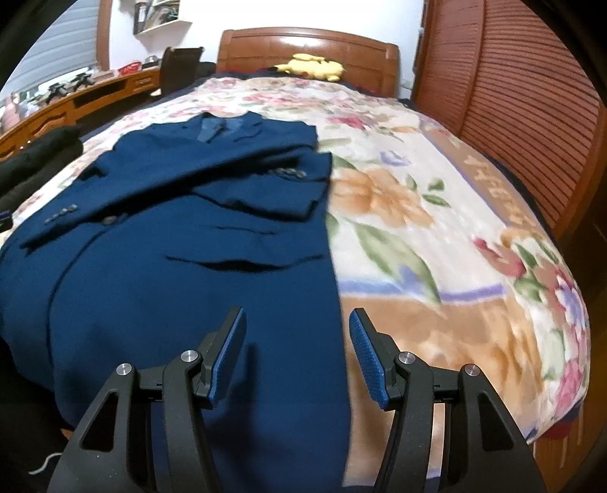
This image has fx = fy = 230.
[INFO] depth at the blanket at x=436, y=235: 248 mm.
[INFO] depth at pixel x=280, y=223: 219 mm.
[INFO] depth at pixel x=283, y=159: 294 mm.
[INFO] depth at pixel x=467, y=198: 323 mm.
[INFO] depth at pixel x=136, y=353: 106 mm.
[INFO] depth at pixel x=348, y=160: 376 mm.
